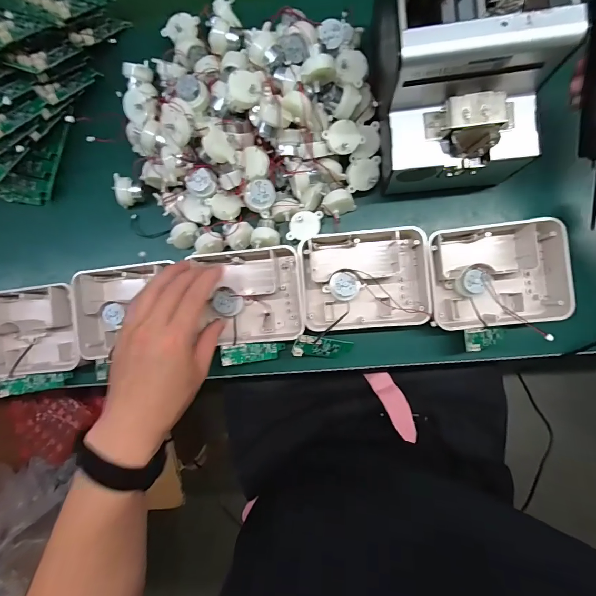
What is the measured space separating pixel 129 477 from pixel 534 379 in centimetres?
129.5

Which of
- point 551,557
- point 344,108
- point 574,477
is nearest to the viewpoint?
point 551,557

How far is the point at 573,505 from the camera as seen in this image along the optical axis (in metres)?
1.126

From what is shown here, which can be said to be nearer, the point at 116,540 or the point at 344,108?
the point at 116,540

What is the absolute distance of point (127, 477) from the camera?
11.33 inches

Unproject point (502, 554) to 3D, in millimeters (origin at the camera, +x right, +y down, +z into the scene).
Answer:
(166, 208, 293)

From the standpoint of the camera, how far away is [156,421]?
0.951 ft

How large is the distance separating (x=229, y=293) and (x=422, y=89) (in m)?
0.261

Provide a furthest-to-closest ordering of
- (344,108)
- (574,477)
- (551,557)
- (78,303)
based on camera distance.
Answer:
(574,477) → (78,303) → (344,108) → (551,557)

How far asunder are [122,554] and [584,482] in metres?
1.348

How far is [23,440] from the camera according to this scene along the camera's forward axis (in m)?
0.897

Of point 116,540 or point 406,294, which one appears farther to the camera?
point 406,294

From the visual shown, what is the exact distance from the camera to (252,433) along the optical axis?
0.551 metres

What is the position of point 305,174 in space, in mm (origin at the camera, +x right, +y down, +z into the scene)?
(8, -124, 351)

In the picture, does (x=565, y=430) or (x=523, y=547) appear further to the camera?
(x=565, y=430)

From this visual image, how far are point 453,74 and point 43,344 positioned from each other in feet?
1.699

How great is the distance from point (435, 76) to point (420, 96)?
0.038m

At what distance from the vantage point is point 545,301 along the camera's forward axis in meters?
0.372

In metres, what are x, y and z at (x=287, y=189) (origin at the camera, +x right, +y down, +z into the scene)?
(-0.012, -0.119, 0.384)

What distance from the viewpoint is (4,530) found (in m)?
0.729

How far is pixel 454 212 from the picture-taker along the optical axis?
39.1 centimetres

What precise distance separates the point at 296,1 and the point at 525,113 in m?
0.538

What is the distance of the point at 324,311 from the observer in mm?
395
